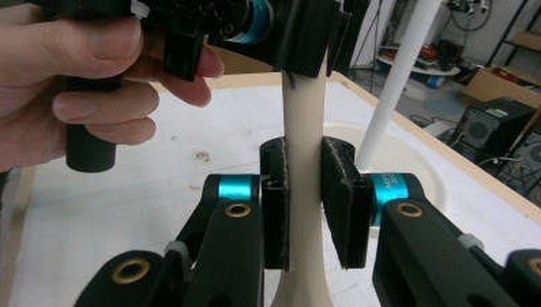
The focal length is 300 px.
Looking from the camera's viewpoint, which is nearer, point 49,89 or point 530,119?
point 49,89

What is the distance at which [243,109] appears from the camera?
469 millimetres

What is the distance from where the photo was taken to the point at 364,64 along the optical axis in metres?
2.49

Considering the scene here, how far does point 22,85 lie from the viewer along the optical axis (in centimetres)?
12.1

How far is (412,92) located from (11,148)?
108.03 inches

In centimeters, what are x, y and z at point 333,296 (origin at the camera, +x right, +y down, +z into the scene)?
(5.1, 11.6, 23.8)

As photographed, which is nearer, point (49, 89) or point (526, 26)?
point (49, 89)

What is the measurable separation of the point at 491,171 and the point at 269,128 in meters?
1.56

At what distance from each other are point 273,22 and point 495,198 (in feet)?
1.35

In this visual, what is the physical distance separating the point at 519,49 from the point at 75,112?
3502mm

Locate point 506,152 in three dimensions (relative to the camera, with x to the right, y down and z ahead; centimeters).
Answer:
(125.7, -0.7, 155.4)

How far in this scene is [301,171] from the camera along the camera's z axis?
0.09m

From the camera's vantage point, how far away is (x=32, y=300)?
8.18 inches

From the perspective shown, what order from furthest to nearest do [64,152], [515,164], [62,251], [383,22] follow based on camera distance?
1. [383,22]
2. [515,164]
3. [62,251]
4. [64,152]

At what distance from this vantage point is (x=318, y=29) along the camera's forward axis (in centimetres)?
8.2

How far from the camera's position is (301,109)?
8.8 cm

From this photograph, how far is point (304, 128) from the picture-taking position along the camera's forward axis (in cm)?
8.8

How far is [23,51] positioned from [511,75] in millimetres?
2997

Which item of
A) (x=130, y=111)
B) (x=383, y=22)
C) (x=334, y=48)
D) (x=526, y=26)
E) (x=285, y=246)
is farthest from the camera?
(x=526, y=26)

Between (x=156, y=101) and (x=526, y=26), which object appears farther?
(x=526, y=26)

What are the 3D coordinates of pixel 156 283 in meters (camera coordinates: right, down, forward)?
(-0.019, 0.021, 0.049)

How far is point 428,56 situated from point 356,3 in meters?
1.74

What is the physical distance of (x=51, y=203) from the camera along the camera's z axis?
0.904ft
